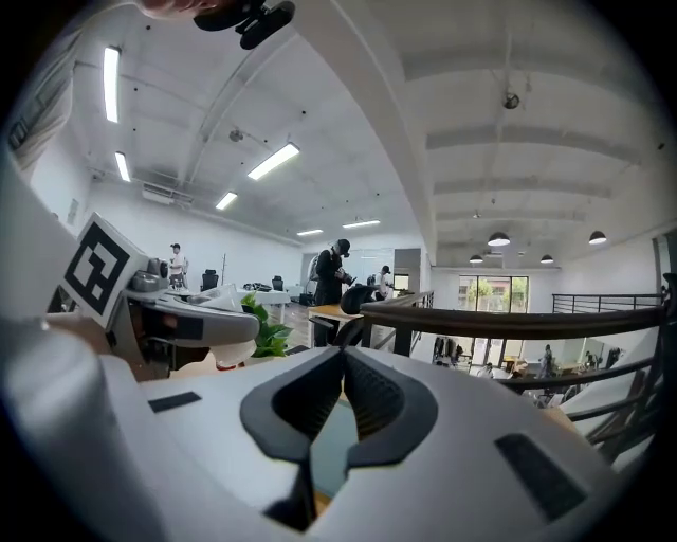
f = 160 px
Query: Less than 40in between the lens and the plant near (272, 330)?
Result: Yes
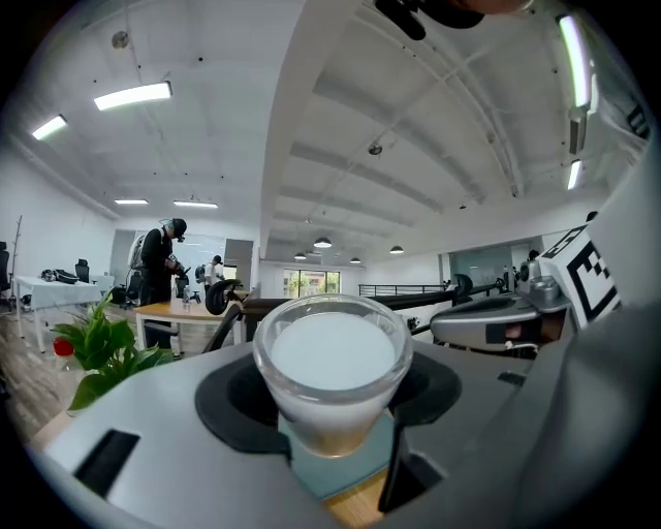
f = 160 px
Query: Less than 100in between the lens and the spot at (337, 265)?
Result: No
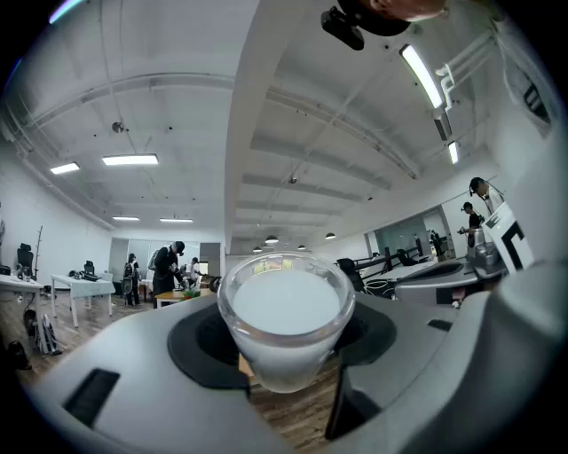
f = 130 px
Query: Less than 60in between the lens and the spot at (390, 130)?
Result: No
